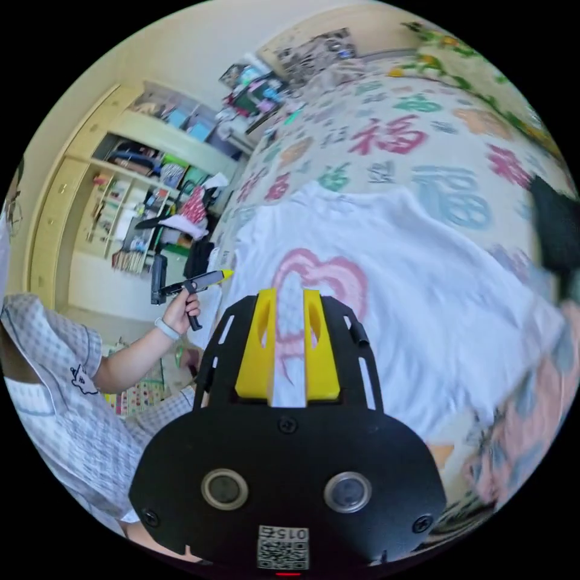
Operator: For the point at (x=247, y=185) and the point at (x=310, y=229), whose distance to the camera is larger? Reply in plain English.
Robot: I think the point at (x=247, y=185).
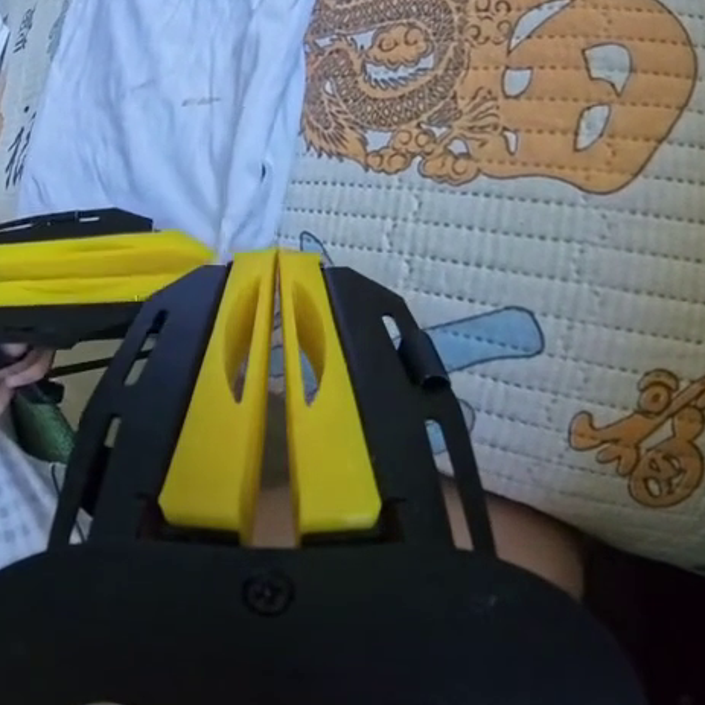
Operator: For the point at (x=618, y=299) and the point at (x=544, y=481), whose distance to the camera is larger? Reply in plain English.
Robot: I think the point at (x=544, y=481).
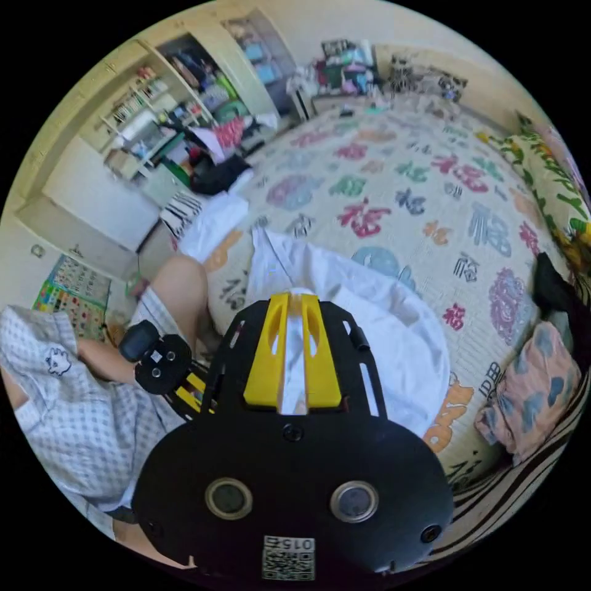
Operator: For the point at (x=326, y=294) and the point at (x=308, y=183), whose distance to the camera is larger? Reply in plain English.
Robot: I think the point at (x=308, y=183).
